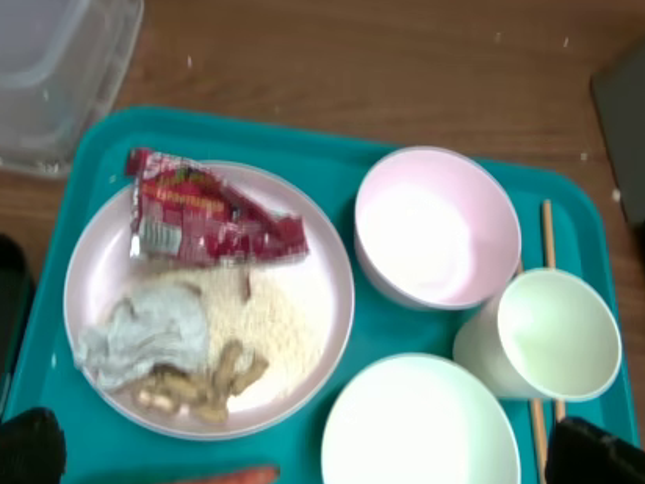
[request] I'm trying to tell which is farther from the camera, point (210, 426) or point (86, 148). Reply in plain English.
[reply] It would be point (86, 148).
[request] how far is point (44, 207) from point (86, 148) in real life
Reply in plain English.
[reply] ~0.051 meters
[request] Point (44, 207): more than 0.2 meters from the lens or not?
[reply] Yes.
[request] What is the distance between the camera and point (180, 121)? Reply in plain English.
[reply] Close to 0.380 meters.
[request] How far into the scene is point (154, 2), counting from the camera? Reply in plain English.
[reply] Looks like 0.437 meters.
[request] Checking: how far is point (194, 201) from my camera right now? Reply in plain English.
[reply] It's 0.342 meters away.
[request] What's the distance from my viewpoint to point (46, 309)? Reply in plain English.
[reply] Estimated at 0.310 meters.
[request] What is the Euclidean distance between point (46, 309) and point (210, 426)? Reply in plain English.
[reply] Straight line: 0.126 meters.
